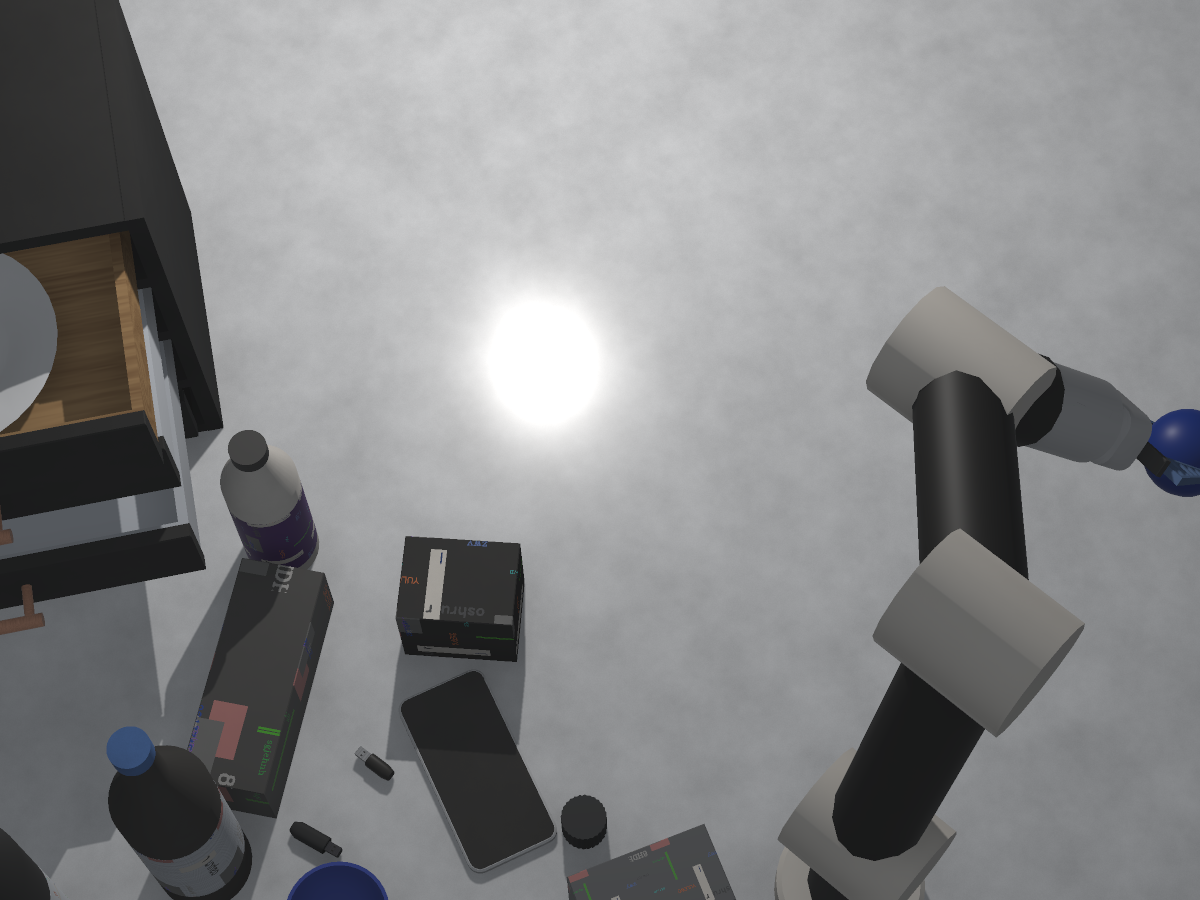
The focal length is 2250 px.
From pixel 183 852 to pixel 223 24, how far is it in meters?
0.86

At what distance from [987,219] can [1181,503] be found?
316mm

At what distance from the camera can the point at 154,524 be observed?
1808 mm

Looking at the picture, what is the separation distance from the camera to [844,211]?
2041 millimetres

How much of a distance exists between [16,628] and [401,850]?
1.145ft

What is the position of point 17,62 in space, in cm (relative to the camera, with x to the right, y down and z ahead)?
(-43.9, -29.2, 169.5)

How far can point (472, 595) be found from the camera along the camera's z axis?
1.79 meters

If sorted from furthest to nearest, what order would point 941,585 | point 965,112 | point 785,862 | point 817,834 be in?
point 965,112
point 785,862
point 817,834
point 941,585

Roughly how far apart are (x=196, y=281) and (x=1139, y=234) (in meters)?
0.84

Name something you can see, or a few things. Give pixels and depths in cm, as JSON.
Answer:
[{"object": "box", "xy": [460, 598], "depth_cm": 179.4}]

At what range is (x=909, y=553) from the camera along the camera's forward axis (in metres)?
1.90

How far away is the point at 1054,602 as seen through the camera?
136.8 centimetres

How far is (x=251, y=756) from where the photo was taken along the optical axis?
1760 mm

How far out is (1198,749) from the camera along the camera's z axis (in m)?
1.82

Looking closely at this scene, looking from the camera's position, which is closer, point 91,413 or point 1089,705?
point 91,413

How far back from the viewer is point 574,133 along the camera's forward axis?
2080 millimetres

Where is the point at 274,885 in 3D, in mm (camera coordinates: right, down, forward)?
(-258, 346, 1785)

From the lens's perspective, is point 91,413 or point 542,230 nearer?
point 91,413
